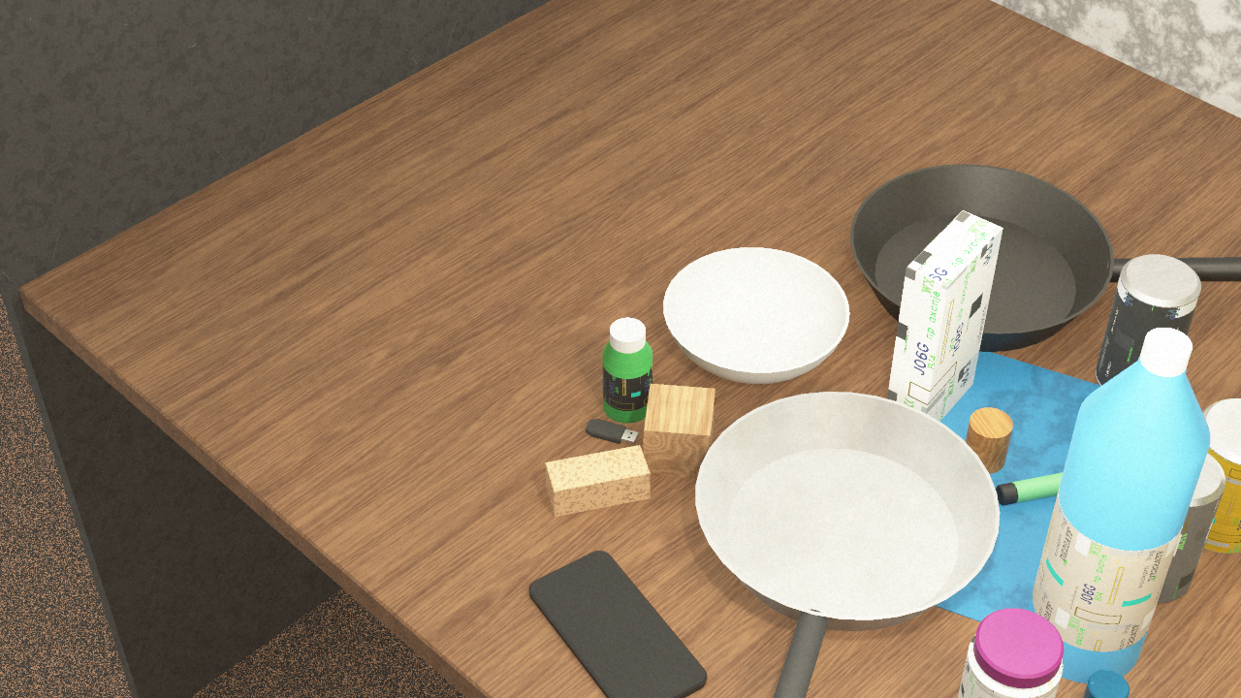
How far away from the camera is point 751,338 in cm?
159.6

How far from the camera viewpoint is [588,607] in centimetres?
137.1

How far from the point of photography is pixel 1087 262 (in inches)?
64.74

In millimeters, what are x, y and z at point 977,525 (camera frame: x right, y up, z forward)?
(284, -141, 1407)

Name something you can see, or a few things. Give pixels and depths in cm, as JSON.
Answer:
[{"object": "phone", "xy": [616, 631], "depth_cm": 135.4}, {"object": "plug", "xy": [611, 431], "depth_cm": 150.6}]

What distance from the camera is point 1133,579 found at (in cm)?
124.2

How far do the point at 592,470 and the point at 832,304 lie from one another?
292 mm

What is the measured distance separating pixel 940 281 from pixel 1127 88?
2.019 ft

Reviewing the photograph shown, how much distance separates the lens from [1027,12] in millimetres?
1975

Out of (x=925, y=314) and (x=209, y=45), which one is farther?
(x=209, y=45)

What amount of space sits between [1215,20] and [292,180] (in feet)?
3.119

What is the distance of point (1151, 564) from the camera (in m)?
1.235

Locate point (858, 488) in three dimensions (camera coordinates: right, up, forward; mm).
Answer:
(197, -115, 1464)

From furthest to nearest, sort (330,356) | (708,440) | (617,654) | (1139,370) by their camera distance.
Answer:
(330,356)
(708,440)
(617,654)
(1139,370)

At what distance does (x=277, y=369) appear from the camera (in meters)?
1.573

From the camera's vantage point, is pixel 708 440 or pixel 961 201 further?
pixel 961 201

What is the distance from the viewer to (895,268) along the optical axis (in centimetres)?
166.4

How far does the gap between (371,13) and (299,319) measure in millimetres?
370
